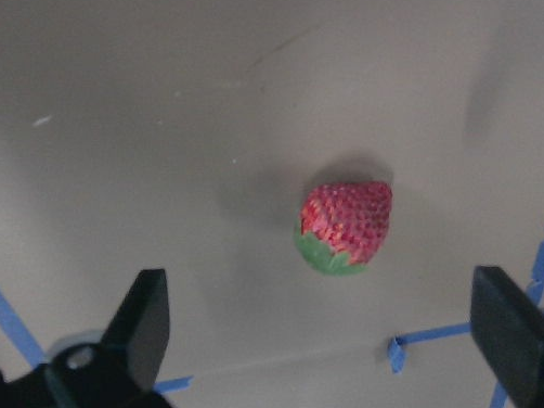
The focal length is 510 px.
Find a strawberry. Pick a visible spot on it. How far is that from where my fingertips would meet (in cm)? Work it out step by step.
Where the fingertips would meet: at (318, 279), depth ≈ 15.9 cm
Strawberry: at (341, 230), depth ≈ 17.1 cm
Ahead = object depth − fingertip depth = 17.1 − 15.9 = 1.2 cm
Right of the fingertips ≈ 0.9 cm
Down from the fingertips ≈ -1.4 cm
Total distance = √(ahead² + right² + down²) = √(1.2² + 0.9² + (-1.4)²) = 2.1 cm
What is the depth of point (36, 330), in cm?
21.7
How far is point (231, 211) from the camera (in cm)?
19.0
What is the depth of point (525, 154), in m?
0.19
